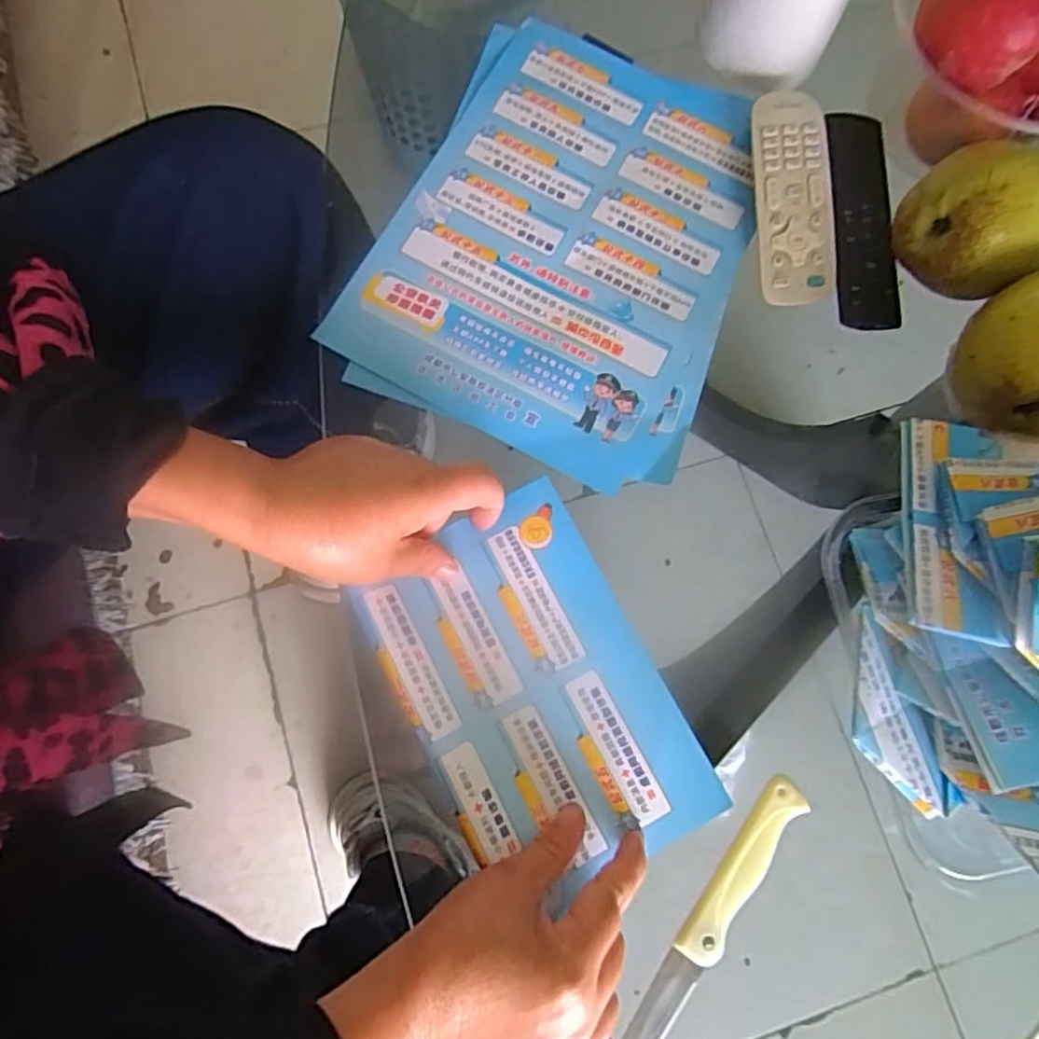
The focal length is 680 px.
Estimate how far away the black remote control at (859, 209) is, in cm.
42.7
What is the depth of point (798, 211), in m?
0.413
